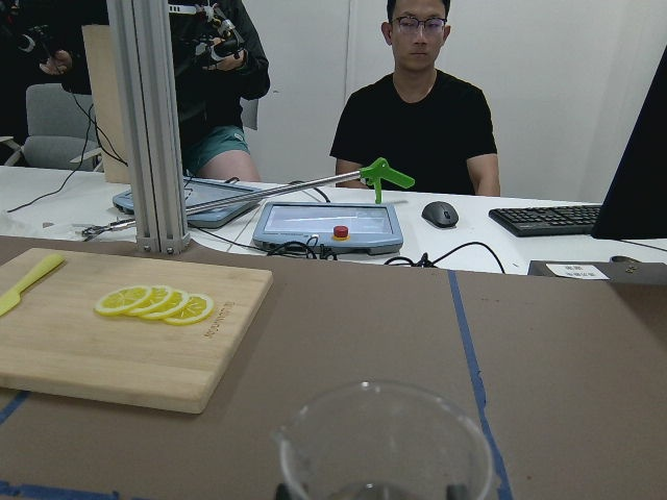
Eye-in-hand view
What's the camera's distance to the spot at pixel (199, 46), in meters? 1.283
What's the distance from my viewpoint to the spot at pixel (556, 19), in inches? 88.2
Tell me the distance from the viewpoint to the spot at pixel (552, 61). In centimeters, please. 231.3
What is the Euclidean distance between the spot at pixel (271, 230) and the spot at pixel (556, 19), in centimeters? 200.4
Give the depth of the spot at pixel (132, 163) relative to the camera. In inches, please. 24.3
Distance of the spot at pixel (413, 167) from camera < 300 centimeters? yep
